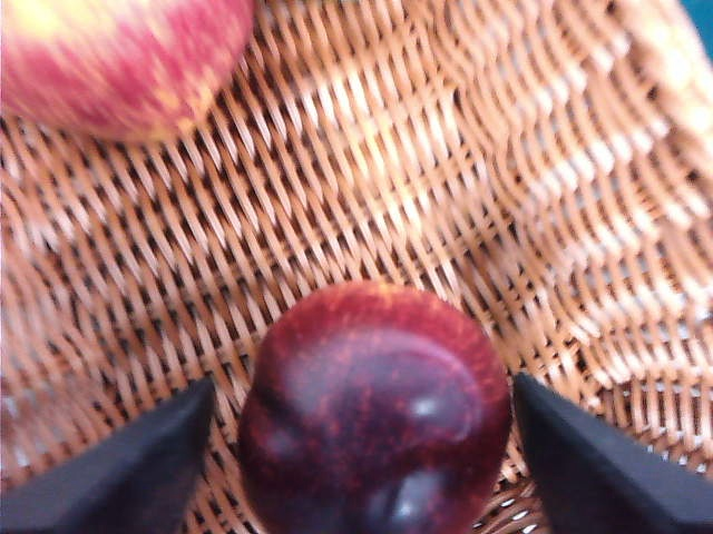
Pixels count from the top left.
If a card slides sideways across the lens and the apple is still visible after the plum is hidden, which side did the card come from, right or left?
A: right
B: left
A
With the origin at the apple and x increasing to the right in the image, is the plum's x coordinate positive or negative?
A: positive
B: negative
A
